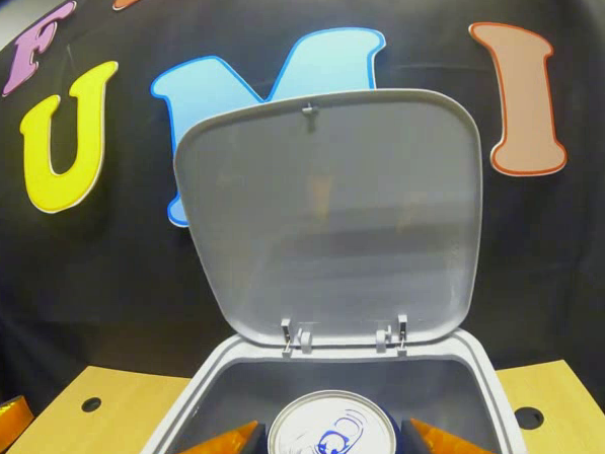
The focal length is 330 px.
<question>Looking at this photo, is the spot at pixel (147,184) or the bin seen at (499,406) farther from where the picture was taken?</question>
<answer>The spot at pixel (147,184)</answer>
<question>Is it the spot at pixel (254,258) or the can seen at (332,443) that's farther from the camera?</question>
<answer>The spot at pixel (254,258)</answer>
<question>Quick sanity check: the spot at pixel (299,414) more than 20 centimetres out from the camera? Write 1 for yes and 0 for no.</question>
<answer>0</answer>
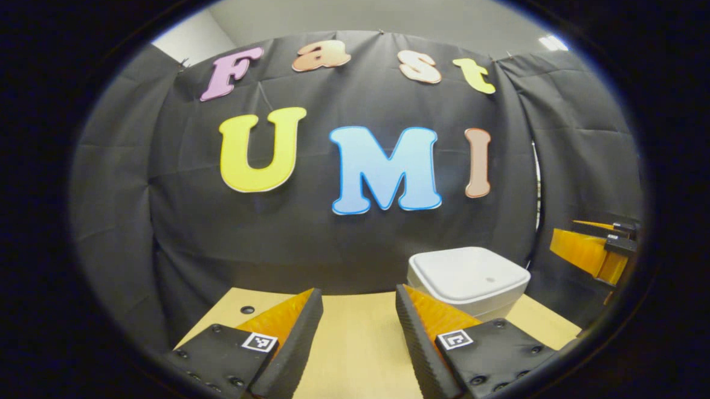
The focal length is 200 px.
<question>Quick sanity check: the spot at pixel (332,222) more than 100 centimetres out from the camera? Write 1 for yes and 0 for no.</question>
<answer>0</answer>
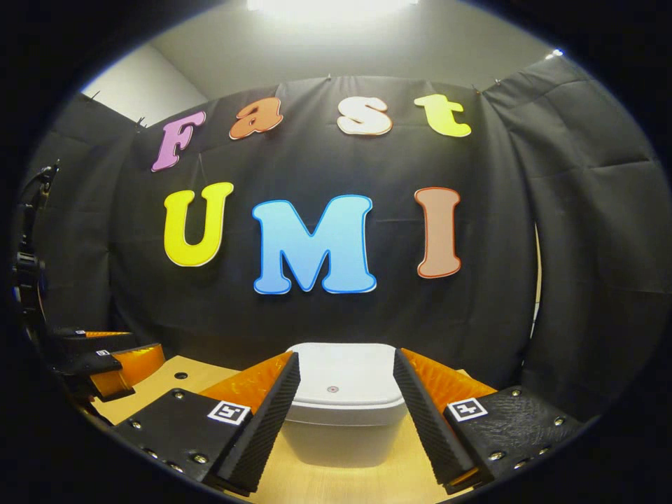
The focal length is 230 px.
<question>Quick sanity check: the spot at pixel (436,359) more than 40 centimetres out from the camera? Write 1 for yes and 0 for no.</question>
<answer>1</answer>
